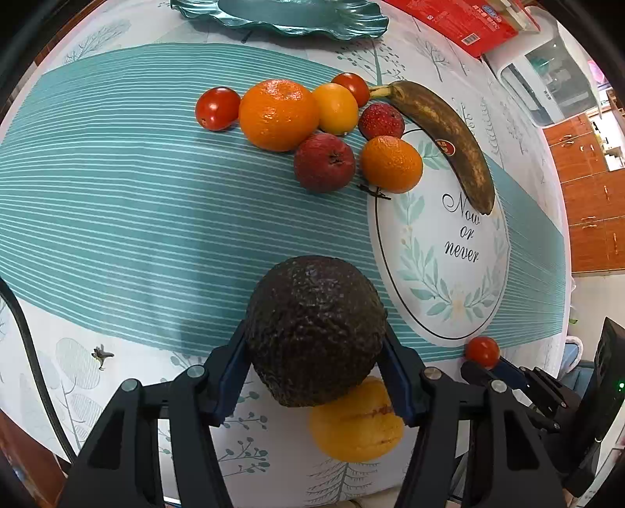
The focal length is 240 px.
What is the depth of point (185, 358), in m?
0.11
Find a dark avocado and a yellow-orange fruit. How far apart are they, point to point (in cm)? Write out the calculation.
Dark avocado: at (315, 318), depth ≈ 7.7 cm
Yellow-orange fruit: at (356, 427), depth ≈ 9.0 cm
Difference in the image plane ≈ 6.0 cm
Depth difference = 9.0 - 7.7 = 1.3 cm
Total distance = sqrt(difference in the image plane^2 + depth difference^2) = sqrt(6.0^2 + 1.3^2) = 6.1 cm
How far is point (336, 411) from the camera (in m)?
0.10
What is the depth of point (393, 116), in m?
0.14
